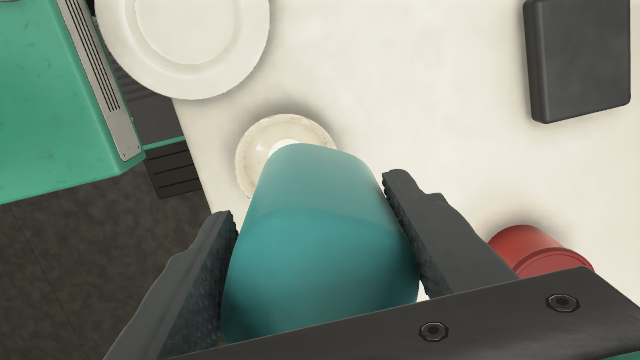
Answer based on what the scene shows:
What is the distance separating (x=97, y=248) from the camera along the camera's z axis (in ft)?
5.169

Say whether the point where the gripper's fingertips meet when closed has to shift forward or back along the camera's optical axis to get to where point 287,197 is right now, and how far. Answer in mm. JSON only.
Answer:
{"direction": "back", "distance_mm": 50}

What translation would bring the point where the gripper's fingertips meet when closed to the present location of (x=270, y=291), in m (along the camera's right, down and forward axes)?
(-0.010, 0.015, -0.074)

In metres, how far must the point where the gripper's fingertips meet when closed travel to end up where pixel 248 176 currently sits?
0.342

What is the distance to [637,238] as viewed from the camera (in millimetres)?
587

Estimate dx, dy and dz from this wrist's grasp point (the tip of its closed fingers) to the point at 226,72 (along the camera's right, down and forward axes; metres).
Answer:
(-0.109, -0.146, 0.303)

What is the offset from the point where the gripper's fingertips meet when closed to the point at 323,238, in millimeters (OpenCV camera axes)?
(5, 1, -67)

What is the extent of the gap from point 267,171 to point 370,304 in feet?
0.289

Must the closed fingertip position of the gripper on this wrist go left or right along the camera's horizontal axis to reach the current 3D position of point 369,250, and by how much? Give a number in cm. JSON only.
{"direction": "right", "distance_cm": 1.9}

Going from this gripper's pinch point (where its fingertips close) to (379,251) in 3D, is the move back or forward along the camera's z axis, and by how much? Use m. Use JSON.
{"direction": "back", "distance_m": 0.065}

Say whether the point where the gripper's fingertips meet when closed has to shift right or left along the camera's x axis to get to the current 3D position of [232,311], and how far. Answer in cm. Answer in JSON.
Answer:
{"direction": "left", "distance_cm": 2.3}

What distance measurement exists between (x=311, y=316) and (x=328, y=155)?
10.4 centimetres

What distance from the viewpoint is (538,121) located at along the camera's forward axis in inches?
20.04

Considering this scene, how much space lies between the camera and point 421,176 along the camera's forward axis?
54.9 cm

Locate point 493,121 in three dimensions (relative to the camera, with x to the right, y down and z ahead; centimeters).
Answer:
(22.7, -7.7, 52.9)

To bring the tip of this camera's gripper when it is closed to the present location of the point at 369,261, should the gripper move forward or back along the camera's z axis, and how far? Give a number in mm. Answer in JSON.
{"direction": "back", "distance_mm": 68}

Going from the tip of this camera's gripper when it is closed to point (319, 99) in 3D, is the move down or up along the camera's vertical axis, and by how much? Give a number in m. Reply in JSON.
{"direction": "up", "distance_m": 0.118}

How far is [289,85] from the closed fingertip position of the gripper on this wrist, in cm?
35.2

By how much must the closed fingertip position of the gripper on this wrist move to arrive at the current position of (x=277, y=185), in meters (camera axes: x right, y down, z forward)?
(-0.012, -0.014, -0.035)

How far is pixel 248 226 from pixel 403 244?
4.9cm
